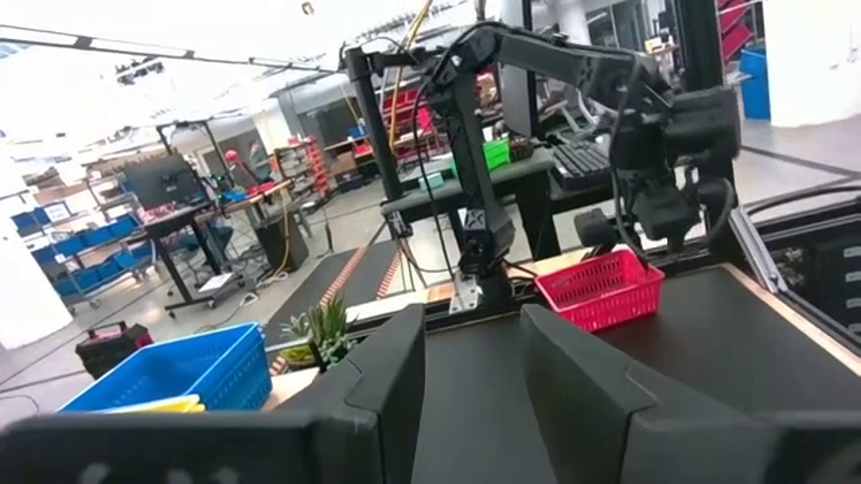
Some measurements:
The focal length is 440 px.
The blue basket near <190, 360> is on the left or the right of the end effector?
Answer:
I'd say left.
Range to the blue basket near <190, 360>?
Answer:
0.443 m or so.
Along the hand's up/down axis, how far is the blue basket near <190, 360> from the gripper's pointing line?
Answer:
A correction of 0.206 m down.
